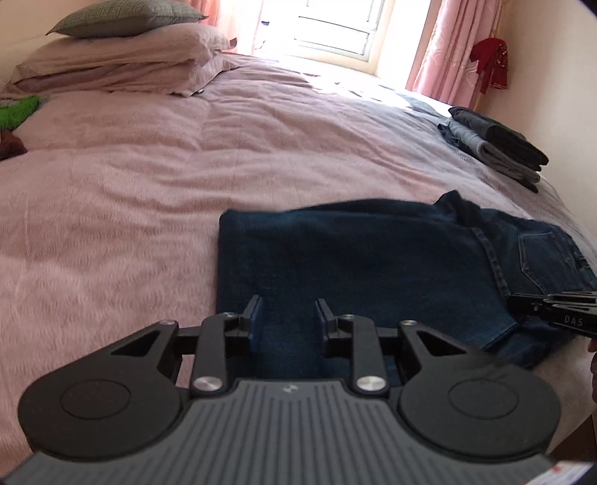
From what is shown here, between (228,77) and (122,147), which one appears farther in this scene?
(228,77)

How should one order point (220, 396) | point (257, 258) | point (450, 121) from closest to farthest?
point (220, 396) → point (257, 258) → point (450, 121)

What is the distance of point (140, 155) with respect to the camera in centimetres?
33.5

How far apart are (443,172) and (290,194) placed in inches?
14.38

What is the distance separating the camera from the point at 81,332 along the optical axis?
0.418 feet

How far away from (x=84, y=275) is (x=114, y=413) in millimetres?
165

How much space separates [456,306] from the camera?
0.21m

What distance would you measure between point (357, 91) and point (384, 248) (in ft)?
2.97

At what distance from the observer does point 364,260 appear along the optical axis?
0.22 meters

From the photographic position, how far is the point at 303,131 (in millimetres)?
480

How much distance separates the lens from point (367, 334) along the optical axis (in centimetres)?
8.4

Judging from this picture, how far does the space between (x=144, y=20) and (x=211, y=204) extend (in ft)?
2.18

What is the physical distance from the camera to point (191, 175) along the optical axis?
0.31m

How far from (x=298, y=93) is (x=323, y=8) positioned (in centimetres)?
202.8

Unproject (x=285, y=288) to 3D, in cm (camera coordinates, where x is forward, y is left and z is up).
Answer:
(19.0, 0.4, -3.7)

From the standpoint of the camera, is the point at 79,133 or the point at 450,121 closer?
the point at 79,133

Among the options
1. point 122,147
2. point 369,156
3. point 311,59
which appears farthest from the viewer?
point 311,59

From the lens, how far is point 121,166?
0.29 metres

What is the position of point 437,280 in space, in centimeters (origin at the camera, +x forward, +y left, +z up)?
(22.6, -13.2, -4.2)

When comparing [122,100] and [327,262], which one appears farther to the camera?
[122,100]

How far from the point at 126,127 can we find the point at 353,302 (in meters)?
0.45

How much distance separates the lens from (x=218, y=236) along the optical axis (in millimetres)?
225

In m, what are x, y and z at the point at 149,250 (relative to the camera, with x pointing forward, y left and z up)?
(0.198, 0.112, -0.013)
